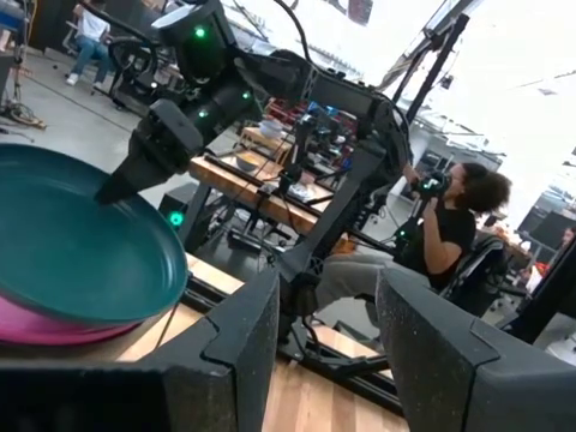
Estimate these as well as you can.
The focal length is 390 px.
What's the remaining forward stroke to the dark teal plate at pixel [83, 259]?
about 24.3cm

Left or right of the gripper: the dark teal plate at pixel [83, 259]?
left

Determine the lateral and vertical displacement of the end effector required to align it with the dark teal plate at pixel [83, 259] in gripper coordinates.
left by 22.0cm; down by 11.0cm

